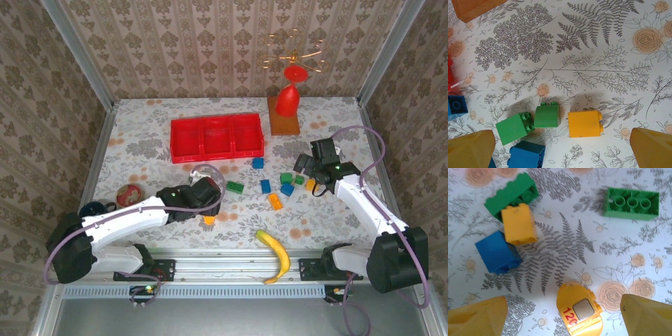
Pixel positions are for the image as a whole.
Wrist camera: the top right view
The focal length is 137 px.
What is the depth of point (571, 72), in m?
0.214
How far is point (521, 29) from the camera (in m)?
0.237
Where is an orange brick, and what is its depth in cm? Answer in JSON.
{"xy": [584, 124], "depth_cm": 17.1}
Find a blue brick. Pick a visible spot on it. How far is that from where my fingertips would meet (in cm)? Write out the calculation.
Where the fingertips would meet: pixel (562, 135), depth ≈ 9.3 cm
Blue brick: pixel (527, 155), depth ≈ 17.6 cm
Forward = object depth - fingertip depth = 17.6 - 9.3 = 8.3 cm
Right of the fingertips ≈ -4.6 cm
Down from the fingertips ≈ 5.8 cm
Distance = √(forward² + right² + down²) = √(8.3² + (-4.6)² + 5.8²) = 11.1 cm
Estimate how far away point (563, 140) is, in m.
0.203
